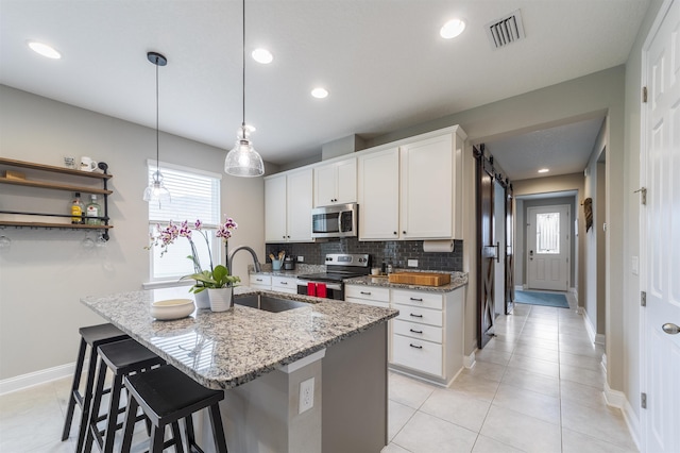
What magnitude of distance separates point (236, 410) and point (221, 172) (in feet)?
11.5

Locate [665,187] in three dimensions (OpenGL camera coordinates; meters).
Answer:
(1.58, 0.19, -1.37)

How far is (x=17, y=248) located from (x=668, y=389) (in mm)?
4653

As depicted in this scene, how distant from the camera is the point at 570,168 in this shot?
5.25 meters

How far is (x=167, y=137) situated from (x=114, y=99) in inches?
32.3

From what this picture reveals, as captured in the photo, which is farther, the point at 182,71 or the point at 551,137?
the point at 551,137

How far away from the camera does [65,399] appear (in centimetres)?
239

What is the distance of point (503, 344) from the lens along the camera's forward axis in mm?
3658

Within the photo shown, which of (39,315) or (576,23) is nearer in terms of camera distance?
(576,23)

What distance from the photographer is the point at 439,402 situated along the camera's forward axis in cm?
233

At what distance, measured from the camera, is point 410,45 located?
2.01 m

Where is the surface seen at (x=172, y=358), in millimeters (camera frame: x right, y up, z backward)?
(-567, -448, -956)

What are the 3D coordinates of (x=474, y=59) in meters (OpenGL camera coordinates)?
(1.03, 1.28, -2.16)

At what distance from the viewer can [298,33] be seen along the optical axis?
6.24 ft

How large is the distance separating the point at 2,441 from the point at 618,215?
4676 mm

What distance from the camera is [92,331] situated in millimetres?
1942

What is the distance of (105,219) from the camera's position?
2.96m

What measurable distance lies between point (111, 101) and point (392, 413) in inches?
151

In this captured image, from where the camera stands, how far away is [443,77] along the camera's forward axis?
2.40m

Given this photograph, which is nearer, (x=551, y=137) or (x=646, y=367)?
(x=646, y=367)

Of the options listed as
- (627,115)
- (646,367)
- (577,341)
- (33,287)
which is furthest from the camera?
(577,341)

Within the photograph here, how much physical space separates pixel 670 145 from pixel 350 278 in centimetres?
270

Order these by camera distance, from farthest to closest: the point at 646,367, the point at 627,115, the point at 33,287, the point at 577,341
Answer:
the point at 577,341
the point at 33,287
the point at 627,115
the point at 646,367
